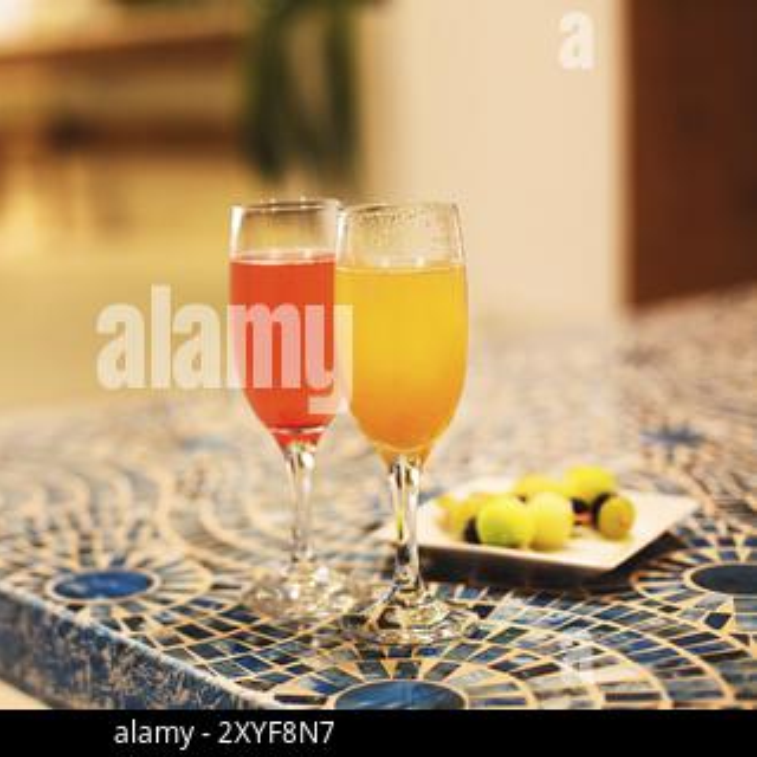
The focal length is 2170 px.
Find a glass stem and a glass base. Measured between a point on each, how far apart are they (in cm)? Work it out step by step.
Glass stem: at (405, 528), depth ≈ 96.4 cm
Glass base: at (408, 620), depth ≈ 96.1 cm
Offset in the image plane ≈ 4.1 cm
Depth offset = 96.4 - 96.1 = 0.3 cm
Distance = √(offset in the image plane² + depth offset²) = √(4.1² + 0.3²) = 4.1 cm
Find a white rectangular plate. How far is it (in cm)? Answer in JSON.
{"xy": [576, 550], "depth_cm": 102.6}
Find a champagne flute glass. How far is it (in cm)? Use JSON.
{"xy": [403, 384], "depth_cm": 94.3}
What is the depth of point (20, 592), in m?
1.069
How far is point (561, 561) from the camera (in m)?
1.007
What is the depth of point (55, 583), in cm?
108.3
